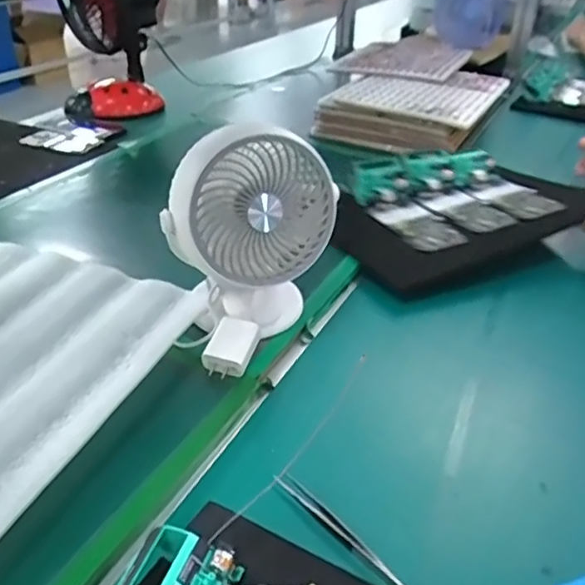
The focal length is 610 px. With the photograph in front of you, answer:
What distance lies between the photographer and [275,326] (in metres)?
0.61

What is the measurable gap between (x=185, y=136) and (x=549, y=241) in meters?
0.73

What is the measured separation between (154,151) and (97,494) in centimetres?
93.7

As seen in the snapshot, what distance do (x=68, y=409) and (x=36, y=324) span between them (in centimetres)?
12.2

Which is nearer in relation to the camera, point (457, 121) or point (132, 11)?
point (457, 121)

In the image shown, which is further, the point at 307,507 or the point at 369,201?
the point at 369,201

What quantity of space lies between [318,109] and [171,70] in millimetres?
409

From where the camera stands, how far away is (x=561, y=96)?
5.365 ft

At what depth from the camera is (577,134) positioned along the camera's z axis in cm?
144.4

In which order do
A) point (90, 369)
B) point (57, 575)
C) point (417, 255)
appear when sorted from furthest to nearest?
1. point (417, 255)
2. point (90, 369)
3. point (57, 575)

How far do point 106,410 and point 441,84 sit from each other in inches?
39.53

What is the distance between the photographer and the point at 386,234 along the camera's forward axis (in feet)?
2.54

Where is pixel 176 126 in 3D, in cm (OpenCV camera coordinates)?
(-23.0, -33.2, 122.3)

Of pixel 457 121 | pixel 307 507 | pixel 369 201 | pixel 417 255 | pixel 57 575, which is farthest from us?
pixel 457 121

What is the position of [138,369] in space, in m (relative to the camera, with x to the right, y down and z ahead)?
(-0.133, 0.067, 0.536)

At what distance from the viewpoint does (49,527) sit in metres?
0.41

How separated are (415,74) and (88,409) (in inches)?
40.19

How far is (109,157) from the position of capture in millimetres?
1121

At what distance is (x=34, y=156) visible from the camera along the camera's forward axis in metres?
1.00

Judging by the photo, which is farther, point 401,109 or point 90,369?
point 401,109

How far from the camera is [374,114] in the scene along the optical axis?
3.532 ft

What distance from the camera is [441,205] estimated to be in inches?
33.08

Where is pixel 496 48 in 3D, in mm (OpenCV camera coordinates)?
(541, -647, 1614)
